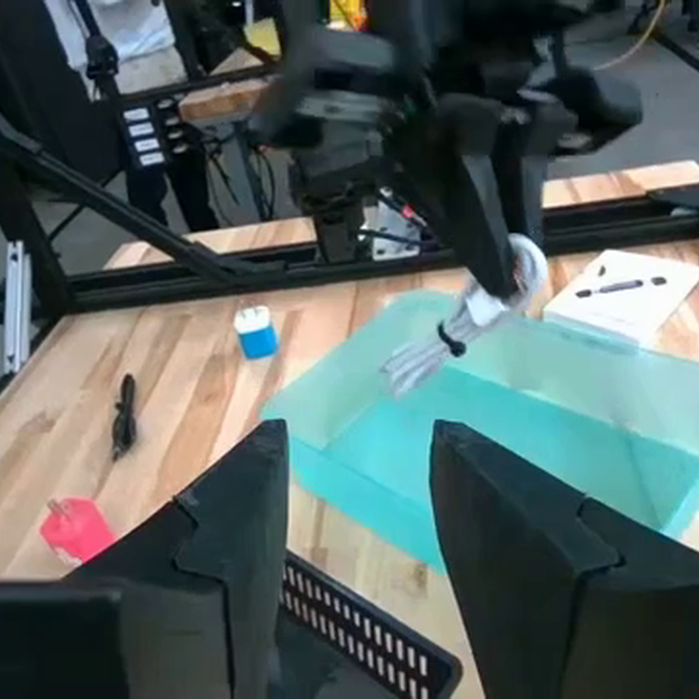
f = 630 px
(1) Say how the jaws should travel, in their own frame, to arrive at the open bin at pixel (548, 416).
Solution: right 16.7 cm, down 15.7 cm, forward 32.5 cm
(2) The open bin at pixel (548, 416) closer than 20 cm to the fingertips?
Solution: no
